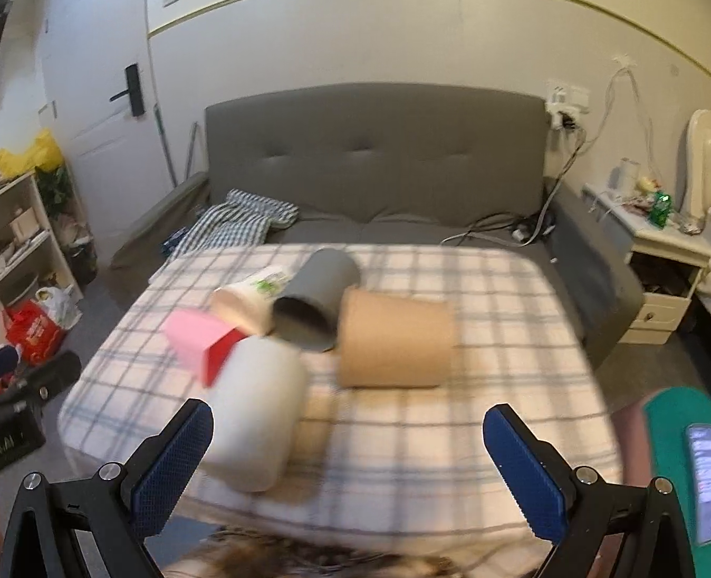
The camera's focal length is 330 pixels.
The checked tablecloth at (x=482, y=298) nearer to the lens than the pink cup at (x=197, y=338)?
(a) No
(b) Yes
a
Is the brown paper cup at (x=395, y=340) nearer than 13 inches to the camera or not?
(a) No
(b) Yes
b
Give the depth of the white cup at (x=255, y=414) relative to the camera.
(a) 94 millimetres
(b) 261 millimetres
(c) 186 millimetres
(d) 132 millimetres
c
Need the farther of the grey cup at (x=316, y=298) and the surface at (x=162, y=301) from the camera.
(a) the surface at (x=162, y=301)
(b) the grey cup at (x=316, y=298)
a
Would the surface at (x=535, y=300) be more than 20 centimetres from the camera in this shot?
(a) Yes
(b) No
a
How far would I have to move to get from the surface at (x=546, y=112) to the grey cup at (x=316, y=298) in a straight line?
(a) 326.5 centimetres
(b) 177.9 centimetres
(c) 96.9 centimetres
c
